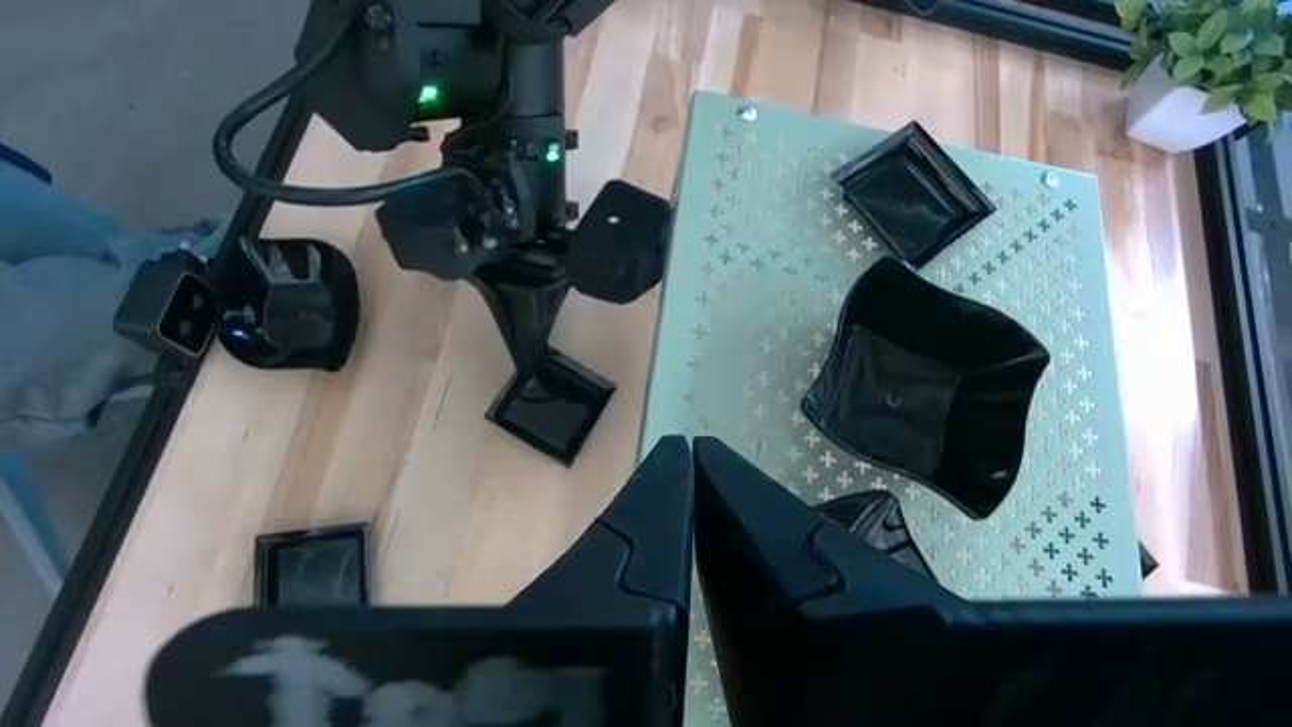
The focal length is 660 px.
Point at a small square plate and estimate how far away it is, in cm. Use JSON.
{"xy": [550, 406], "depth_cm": 42.7}
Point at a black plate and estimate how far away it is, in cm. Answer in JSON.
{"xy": [913, 194], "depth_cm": 32.6}
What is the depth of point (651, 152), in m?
0.506
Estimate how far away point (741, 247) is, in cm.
31.7
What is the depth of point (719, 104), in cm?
34.1
